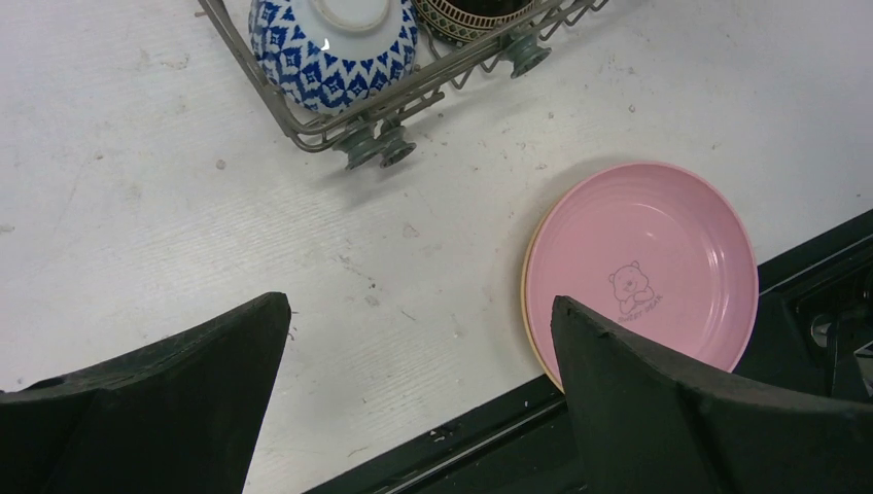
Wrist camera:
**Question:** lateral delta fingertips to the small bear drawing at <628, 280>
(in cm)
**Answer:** right by 16.4

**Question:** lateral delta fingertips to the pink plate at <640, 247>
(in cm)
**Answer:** right by 17.5

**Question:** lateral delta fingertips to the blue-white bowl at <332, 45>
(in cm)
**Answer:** left by 5.9

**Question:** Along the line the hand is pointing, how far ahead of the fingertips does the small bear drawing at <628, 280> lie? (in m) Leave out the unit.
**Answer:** 0.135

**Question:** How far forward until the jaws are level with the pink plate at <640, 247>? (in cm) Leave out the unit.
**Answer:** 15.7

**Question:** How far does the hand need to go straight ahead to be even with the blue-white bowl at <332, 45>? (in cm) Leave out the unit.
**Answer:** 18.6

